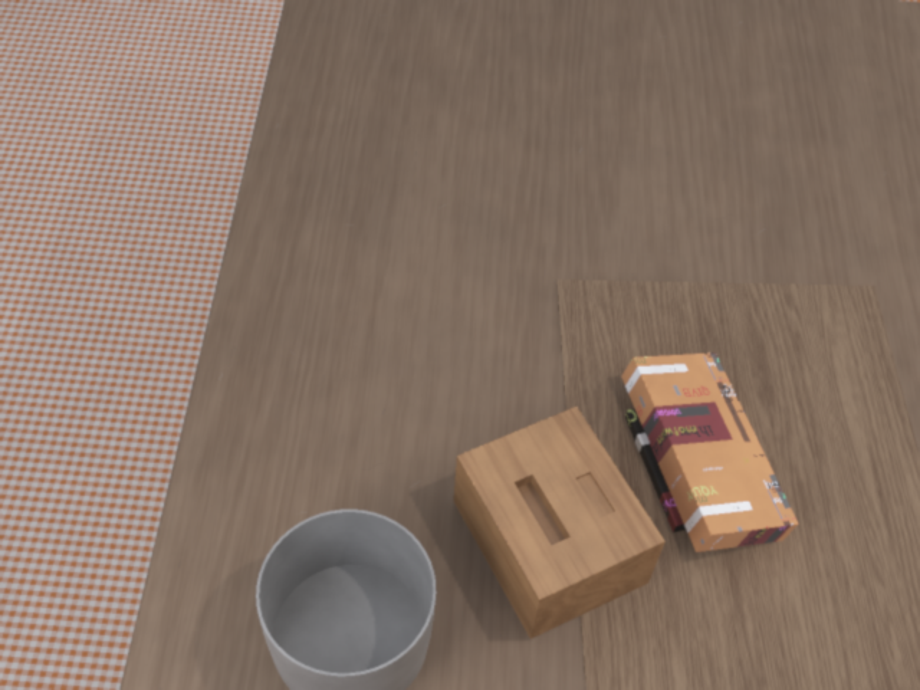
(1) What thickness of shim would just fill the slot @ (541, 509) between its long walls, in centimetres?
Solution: ~1.5cm
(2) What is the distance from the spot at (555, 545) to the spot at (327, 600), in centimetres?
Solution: ~17.0cm
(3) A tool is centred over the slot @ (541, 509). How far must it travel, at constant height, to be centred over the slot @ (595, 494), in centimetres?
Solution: ~4.0cm
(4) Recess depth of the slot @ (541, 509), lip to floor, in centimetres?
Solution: ~1.2cm
